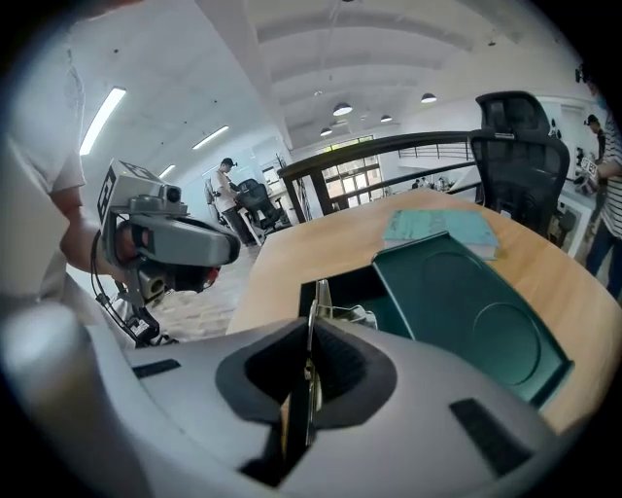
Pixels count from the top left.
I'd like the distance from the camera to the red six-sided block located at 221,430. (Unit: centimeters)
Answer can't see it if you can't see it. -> can't see it
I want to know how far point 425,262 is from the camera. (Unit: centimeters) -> 16.9cm
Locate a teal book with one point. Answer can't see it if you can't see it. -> 439,220
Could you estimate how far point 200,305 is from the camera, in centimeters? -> 168.2cm
